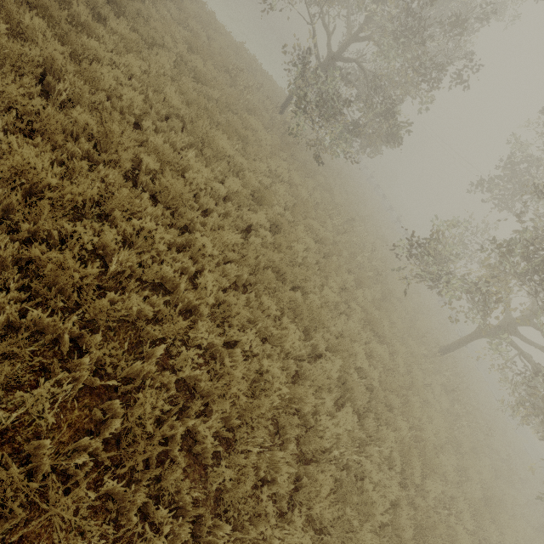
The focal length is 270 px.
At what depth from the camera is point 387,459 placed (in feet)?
20.3

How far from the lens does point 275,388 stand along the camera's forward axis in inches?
175

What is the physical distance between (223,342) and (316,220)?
7.40 metres

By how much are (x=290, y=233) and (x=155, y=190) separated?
3765 mm

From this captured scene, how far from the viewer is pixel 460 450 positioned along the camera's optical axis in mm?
9195

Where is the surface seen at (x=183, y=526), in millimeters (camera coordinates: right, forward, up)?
(-904, 2770, -2592)

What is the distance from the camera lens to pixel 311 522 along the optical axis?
4.18 m

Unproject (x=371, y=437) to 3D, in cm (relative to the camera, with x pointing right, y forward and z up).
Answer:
(237, 650, -395)

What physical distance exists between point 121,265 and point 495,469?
1561cm

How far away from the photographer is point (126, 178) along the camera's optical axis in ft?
16.7

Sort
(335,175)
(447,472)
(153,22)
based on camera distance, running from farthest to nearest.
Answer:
1. (335,175)
2. (153,22)
3. (447,472)

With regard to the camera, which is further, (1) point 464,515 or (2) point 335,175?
(2) point 335,175

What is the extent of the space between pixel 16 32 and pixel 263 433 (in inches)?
321

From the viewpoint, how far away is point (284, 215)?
9.27 metres

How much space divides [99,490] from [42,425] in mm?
871

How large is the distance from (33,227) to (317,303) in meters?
5.79

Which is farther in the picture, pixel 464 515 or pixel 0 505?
pixel 464 515

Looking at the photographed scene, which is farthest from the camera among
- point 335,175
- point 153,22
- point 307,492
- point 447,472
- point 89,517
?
point 335,175

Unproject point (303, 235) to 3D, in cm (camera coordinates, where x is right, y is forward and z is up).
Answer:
(98, 863, 117)

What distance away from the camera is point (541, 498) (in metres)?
8.71

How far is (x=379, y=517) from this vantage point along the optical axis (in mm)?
4438

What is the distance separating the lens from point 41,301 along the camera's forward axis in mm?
3131
